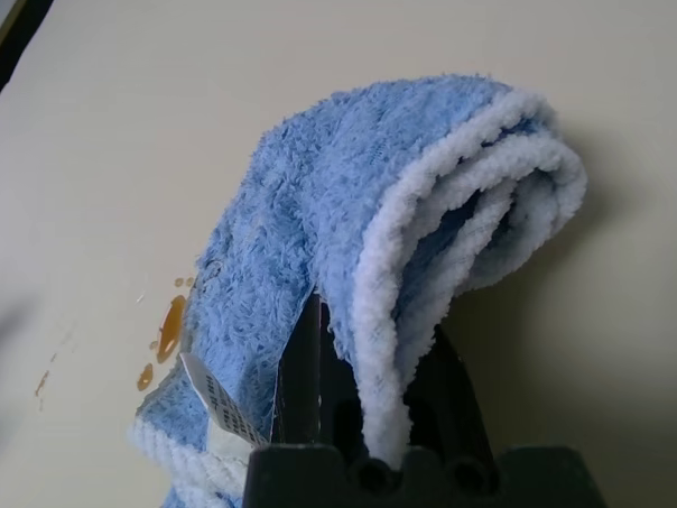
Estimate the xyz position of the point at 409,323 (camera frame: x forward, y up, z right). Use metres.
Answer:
(0.084, -0.013, 0.013)

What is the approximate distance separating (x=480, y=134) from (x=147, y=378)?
0.182m

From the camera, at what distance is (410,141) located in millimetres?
83

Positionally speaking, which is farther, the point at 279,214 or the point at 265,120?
the point at 265,120

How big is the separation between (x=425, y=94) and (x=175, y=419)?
0.341ft

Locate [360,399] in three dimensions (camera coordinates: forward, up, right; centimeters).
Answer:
(7.3, -2.4, 0.4)

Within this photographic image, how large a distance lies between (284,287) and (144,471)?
0.119 m

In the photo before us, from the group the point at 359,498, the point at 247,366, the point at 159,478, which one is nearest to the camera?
the point at 359,498

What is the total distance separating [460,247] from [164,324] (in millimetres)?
164

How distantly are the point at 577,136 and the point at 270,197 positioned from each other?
8.6 cm

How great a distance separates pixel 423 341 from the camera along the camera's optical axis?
0.273ft

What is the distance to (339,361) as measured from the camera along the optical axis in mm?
81

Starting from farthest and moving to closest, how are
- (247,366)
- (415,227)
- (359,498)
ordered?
(247,366) → (415,227) → (359,498)

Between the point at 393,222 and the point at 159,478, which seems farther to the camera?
the point at 159,478

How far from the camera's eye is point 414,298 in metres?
0.086

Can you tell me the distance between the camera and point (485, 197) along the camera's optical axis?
3.34 inches

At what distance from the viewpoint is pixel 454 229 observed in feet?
0.287

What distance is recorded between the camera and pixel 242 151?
0.716ft

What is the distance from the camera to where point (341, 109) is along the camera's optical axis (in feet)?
0.390

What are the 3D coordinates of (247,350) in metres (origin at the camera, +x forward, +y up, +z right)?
(0.119, -0.026, -0.025)

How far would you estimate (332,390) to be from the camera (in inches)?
3.00

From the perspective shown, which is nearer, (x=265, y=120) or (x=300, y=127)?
(x=300, y=127)

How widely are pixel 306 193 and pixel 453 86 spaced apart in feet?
0.147
